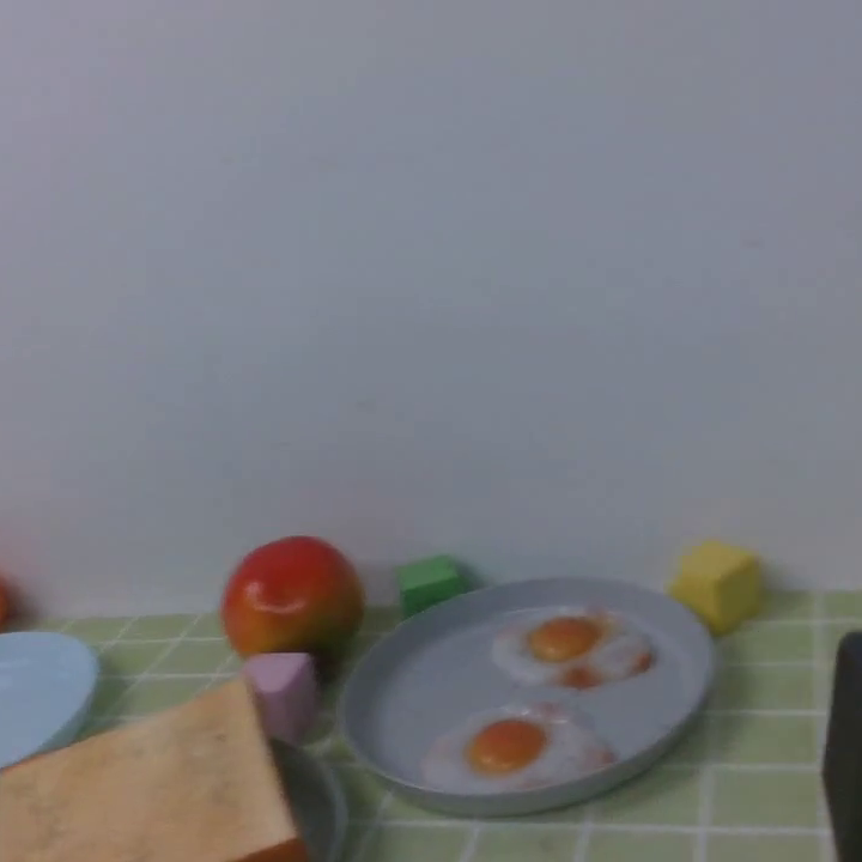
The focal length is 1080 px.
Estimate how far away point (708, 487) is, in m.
0.59
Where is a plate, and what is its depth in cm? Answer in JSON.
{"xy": [429, 680], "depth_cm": 58.1}
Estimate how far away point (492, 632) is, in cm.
61.1
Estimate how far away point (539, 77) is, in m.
0.53
